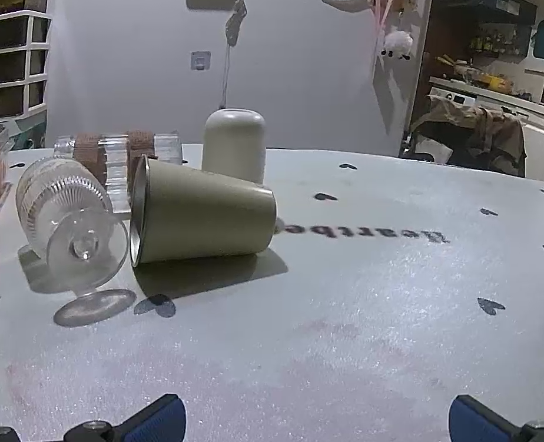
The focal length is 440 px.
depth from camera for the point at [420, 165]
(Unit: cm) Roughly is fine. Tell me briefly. Around 76 cm.
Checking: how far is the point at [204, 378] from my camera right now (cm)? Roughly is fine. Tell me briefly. Somewhere near 22 cm.
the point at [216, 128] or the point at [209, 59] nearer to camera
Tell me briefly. The point at [216, 128] is closer to the camera.
